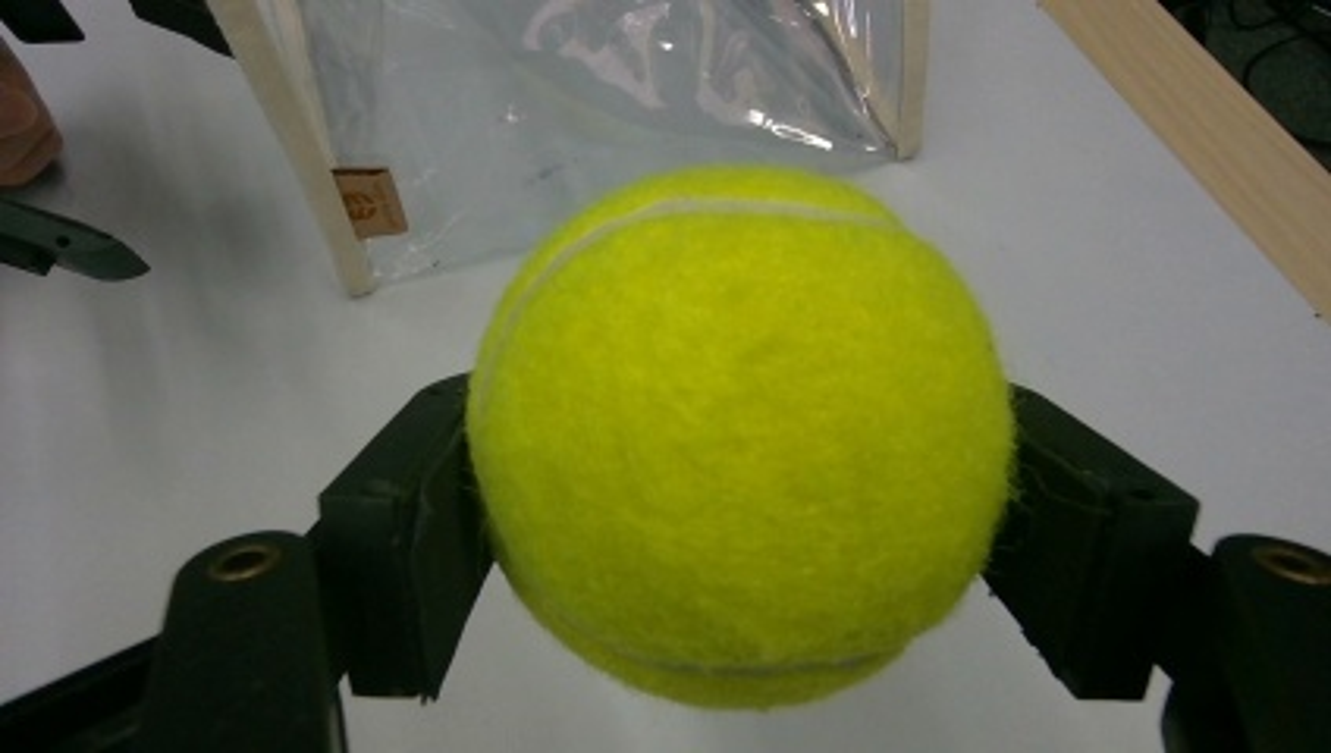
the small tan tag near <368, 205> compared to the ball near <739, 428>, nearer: ball
